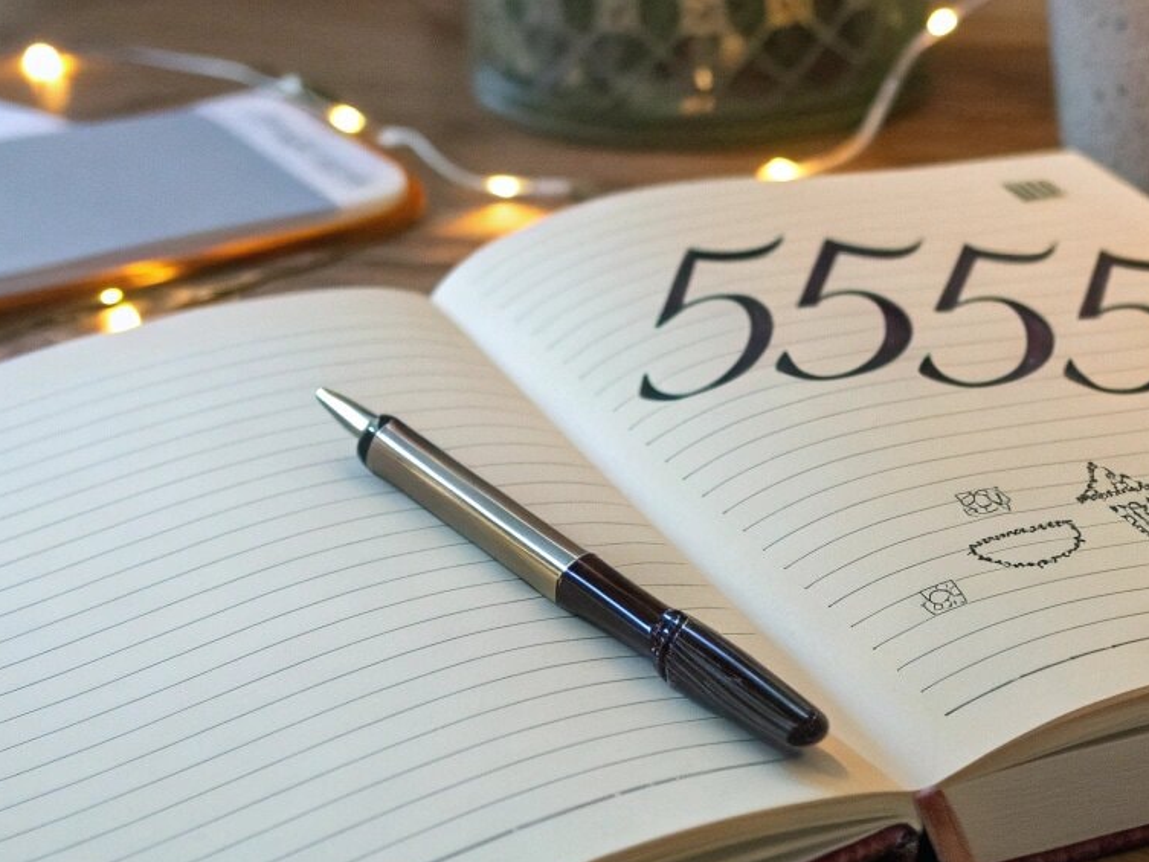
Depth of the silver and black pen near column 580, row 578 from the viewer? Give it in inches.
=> around 22.0 inches
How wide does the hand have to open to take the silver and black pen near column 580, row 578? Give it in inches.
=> around 0.4 inches
